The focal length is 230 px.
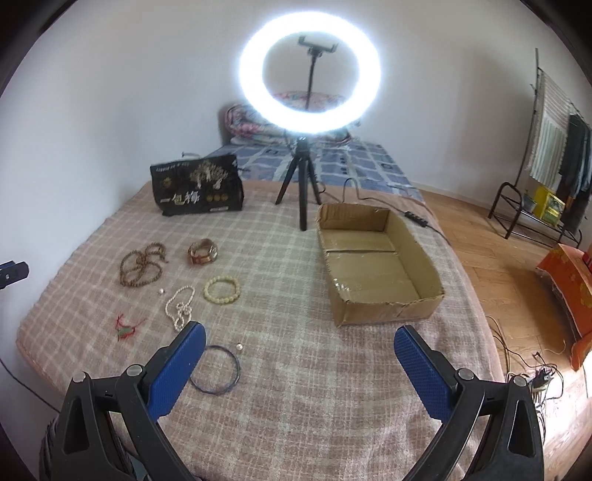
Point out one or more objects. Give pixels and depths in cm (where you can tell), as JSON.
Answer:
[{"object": "open cardboard box", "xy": [374, 265], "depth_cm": 40.7}, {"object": "tripod", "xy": [309, 85], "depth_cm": 34.9}, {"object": "dark thin ring bangle", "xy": [217, 368]}]

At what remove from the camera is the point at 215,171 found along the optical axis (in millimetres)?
485

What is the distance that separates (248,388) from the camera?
23.7cm

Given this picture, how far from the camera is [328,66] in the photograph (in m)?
1.153

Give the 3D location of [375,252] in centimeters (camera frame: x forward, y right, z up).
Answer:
(43.6, 15.5, 1.0)

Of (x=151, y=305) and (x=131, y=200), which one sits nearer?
(x=151, y=305)

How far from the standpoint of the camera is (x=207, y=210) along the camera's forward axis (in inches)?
21.11

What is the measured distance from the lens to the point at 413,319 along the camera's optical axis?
308mm

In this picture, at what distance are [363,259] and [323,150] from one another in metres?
0.932

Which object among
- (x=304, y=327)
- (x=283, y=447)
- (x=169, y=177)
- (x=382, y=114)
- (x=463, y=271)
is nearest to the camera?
(x=283, y=447)

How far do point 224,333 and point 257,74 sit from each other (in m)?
0.448

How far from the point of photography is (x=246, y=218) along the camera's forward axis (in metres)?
0.522

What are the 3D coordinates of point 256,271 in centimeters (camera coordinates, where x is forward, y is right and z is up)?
(39.1, -7.1, -2.5)

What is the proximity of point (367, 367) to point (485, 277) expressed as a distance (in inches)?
42.03

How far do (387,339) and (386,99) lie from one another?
1684 mm

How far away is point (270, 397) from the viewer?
0.230 meters

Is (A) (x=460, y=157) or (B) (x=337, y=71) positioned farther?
(A) (x=460, y=157)

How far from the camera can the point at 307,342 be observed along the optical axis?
290 millimetres
